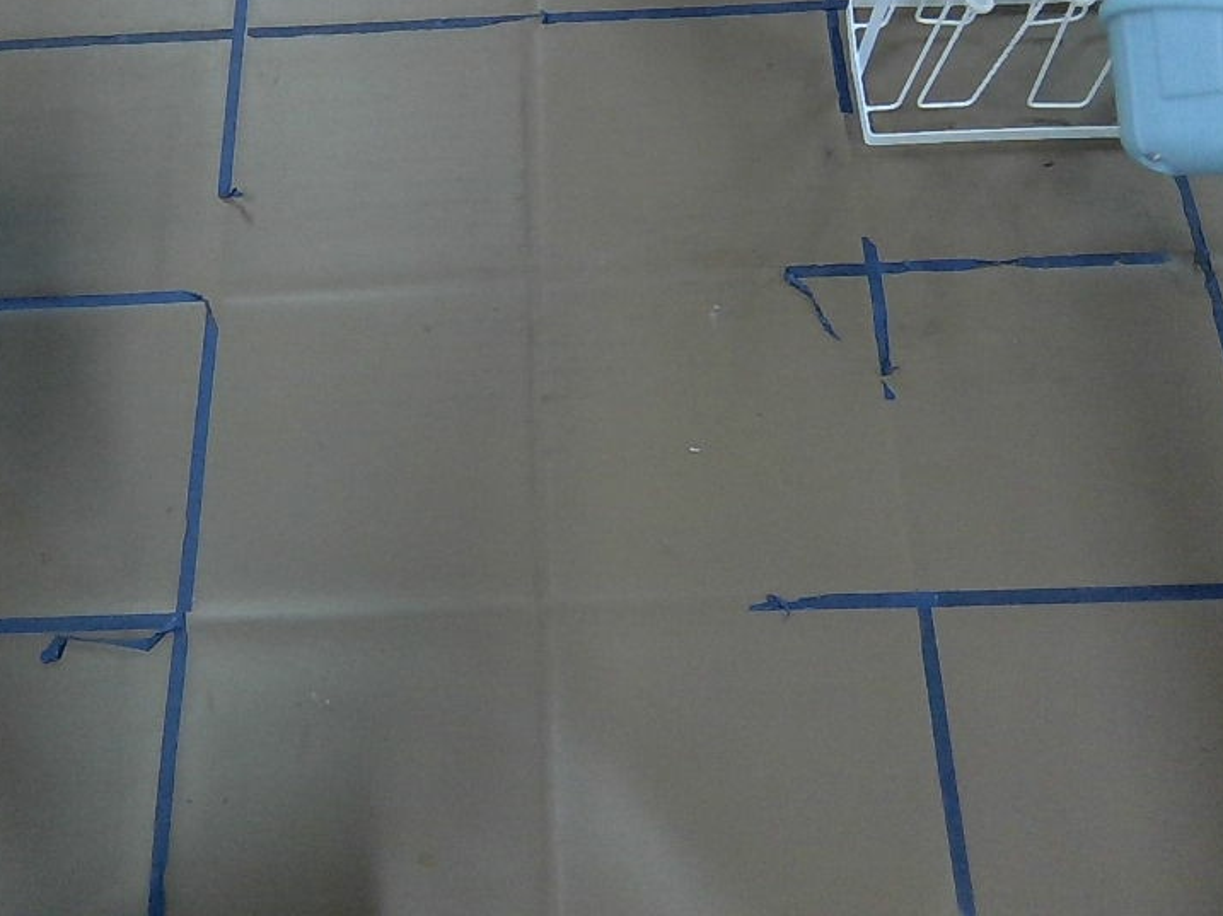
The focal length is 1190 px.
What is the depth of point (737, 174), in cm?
91.2
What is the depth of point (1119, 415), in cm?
82.3
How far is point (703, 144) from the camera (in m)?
0.92
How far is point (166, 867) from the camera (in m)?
0.74
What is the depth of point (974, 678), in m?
0.75
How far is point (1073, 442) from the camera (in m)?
0.81
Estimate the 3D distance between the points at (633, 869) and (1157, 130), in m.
0.57
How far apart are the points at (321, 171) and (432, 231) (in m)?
0.11
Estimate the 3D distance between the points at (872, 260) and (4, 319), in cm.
65.0
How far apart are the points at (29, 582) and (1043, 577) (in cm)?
67.5
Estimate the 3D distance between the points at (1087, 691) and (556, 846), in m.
0.34
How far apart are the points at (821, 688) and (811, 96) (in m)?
0.45
